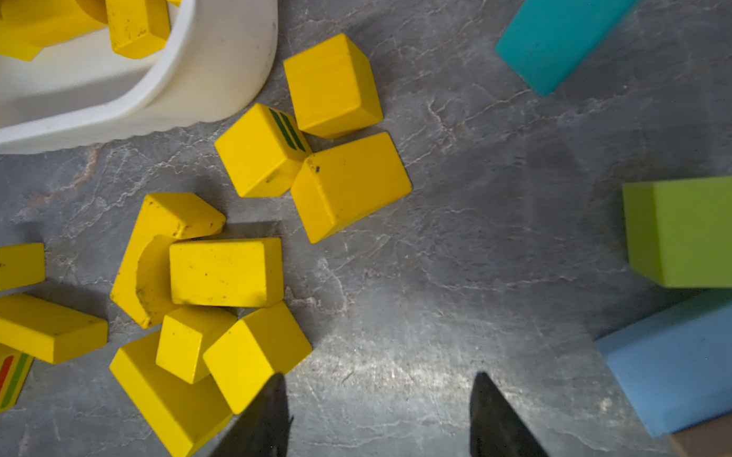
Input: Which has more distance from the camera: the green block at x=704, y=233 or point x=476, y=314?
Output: Point x=476, y=314
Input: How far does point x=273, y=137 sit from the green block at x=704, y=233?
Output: 15.2 cm
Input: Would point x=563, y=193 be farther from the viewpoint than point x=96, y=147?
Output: No
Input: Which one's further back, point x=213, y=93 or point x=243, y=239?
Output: Point x=243, y=239
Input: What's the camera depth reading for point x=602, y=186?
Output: 13.5 cm
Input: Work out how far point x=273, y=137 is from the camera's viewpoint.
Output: 15.1 cm
